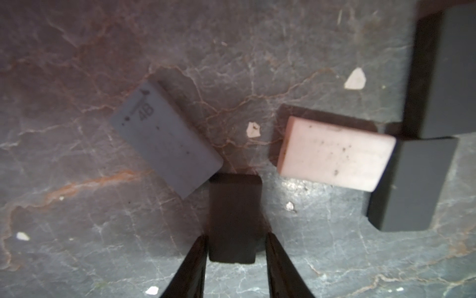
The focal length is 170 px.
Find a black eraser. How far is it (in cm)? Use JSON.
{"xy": [235, 206], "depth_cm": 7.9}
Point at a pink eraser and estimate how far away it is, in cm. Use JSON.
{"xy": [335, 154], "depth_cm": 7.1}
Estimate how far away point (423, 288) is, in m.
0.11
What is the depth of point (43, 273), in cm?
10.4
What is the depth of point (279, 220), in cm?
9.2
